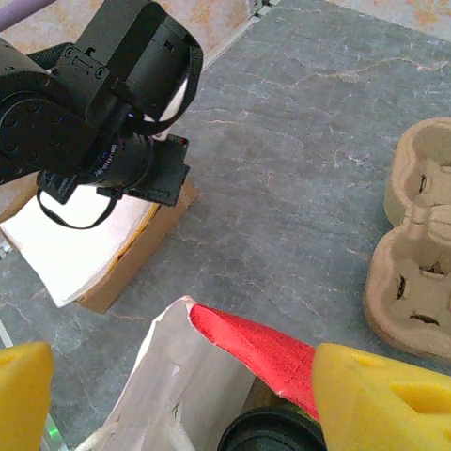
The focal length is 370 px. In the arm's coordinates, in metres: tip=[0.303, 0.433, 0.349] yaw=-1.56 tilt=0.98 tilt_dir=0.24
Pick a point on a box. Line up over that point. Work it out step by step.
Box: pixel (146, 246)
Spot straight below the gripper: (286, 403)
Offset right in the picture ≈ -0.149 m
Offset up in the picture ≈ 0.181 m
Picture right, in the arm's axes = (cos(yaw), sin(yaw)) = (cos(-1.56), sin(-1.56)) = (0.011, -1.000)
Picture up, in the arm's axes = (-sin(yaw), cos(yaw)) = (1.000, 0.011)
Move = offset right × picture right + offset up × picture up = -0.149 × (0.011, -1.000) + 0.181 × (1.000, 0.011) = (0.179, 0.151) m
Target = tip + move = (0.303, 0.433) + (0.179, 0.151) = (0.482, 0.584) m
Length of the move = √(0.179² + 0.151²) = 0.234 m
Lined up to begin with (within 0.02 m)? 0.234 ≥ 0.02, so no
